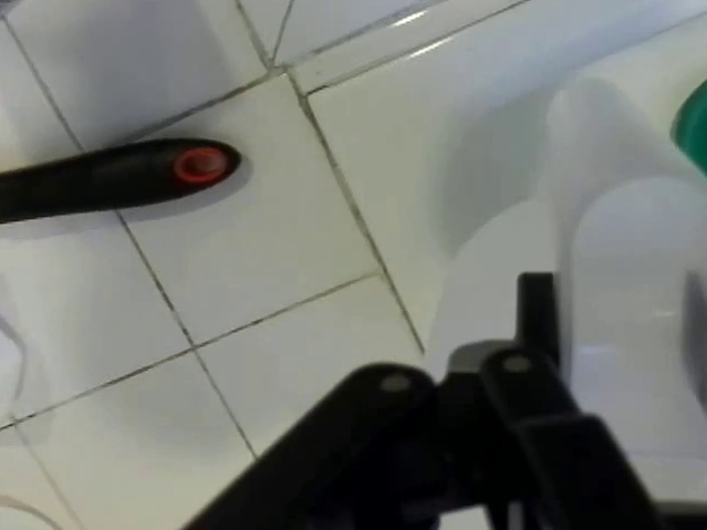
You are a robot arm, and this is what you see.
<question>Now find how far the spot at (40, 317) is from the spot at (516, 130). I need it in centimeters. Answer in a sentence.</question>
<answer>The Euclidean distance from the spot at (516, 130) to the spot at (40, 317) measures 26.9 cm.</answer>
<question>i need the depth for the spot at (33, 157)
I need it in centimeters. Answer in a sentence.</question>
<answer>The distance from the camera to the spot at (33, 157) is 43.2 cm.</answer>
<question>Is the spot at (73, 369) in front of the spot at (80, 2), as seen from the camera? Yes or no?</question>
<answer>no</answer>
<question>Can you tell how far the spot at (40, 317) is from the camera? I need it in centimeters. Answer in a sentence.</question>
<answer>From where the picture was taken, the spot at (40, 317) is about 46.1 cm away.</answer>
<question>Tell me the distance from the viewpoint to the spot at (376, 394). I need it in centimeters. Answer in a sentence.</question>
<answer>The image puts the spot at (376, 394) at a depth of 11.8 cm.</answer>
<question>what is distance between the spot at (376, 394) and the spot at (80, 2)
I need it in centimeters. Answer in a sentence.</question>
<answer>Between the spot at (376, 394) and the spot at (80, 2), the distance is 34.4 cm.</answer>
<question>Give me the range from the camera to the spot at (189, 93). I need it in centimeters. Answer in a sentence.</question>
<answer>The camera's distance to the spot at (189, 93) comes out to 41.0 cm.</answer>
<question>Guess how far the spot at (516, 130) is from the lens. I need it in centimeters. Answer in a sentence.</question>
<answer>The spot at (516, 130) sits 39.7 cm from the camera.</answer>
